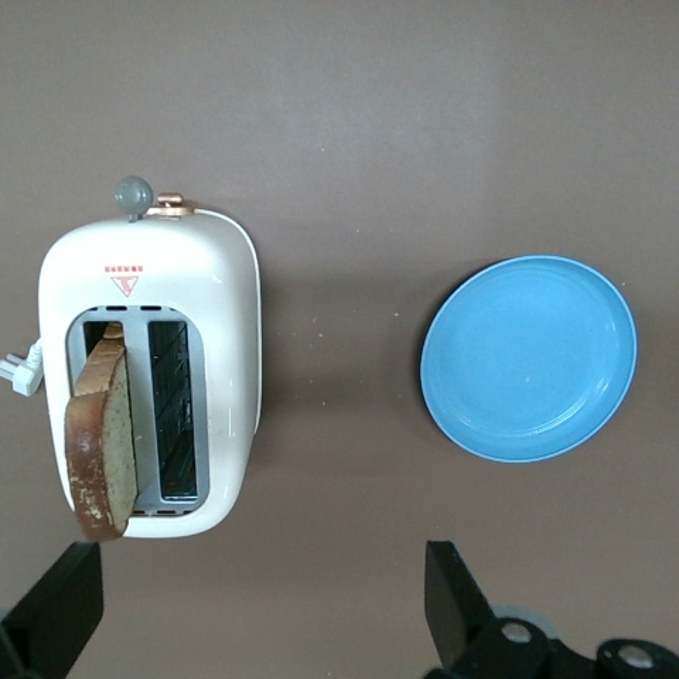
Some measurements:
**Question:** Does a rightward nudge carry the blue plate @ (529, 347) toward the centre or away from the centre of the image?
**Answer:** Away from the centre.

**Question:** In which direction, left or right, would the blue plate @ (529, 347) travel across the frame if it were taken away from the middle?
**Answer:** Right.

